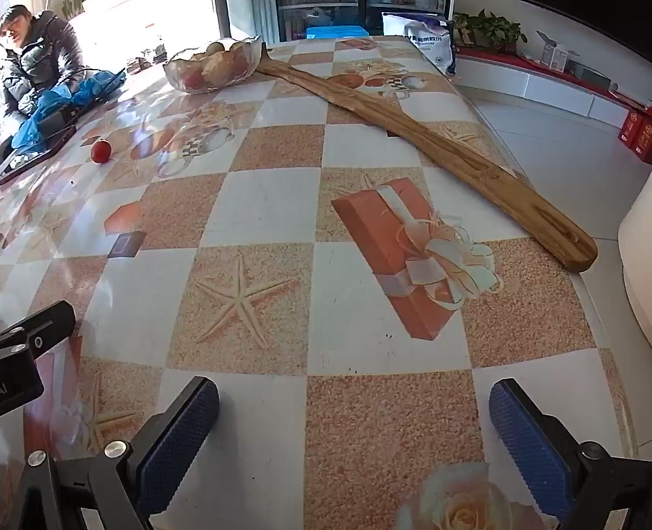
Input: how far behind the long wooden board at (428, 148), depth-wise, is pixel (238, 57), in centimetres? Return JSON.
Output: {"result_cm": 10.5}
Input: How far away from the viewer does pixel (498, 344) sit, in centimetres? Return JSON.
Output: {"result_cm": 11.5}
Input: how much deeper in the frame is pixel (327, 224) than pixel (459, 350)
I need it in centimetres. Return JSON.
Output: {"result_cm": 5.0}
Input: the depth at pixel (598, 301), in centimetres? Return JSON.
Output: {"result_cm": 73.2}
